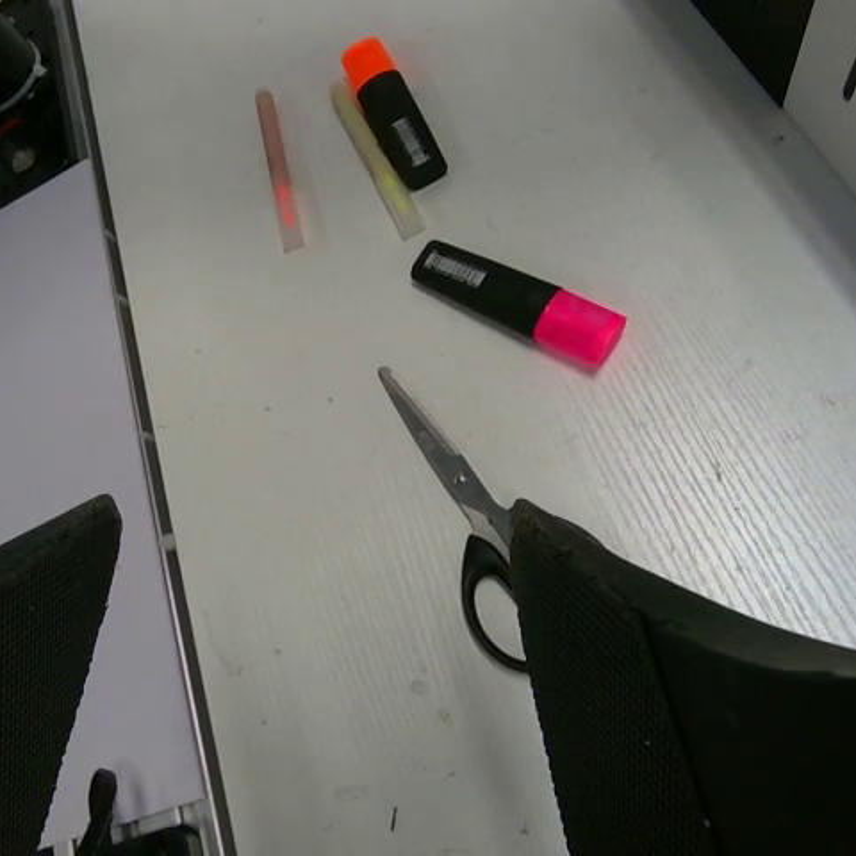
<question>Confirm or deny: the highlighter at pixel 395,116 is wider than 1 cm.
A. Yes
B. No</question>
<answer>A. Yes</answer>
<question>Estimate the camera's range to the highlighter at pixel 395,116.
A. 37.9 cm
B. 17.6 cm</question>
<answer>A. 37.9 cm</answer>
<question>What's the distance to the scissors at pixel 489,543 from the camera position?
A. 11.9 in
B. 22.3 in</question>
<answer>A. 11.9 in</answer>
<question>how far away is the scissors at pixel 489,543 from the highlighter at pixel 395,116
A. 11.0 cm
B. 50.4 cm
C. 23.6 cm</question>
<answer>C. 23.6 cm</answer>
